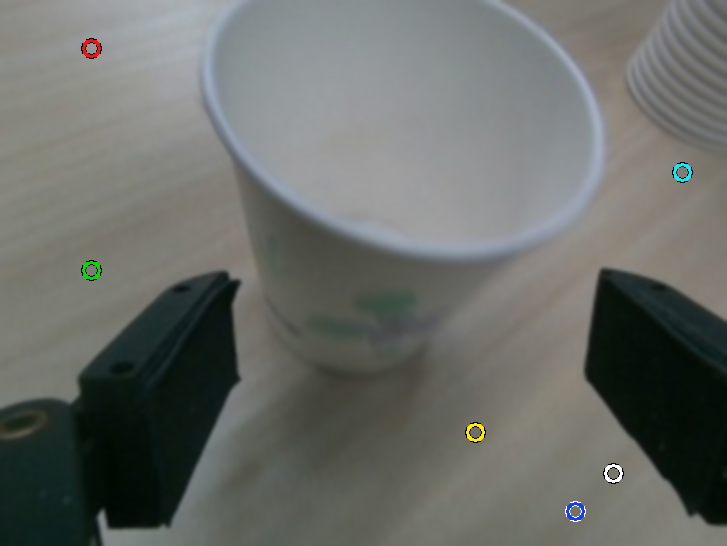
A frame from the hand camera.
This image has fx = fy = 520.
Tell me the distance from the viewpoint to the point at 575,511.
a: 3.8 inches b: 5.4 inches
b
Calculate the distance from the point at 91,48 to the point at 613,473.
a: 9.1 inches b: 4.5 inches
a
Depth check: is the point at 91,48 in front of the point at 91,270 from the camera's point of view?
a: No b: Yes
a
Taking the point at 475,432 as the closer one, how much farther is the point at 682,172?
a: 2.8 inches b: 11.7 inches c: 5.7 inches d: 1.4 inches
a
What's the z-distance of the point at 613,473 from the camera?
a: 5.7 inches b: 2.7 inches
a
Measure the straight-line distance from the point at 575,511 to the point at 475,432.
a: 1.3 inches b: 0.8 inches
a
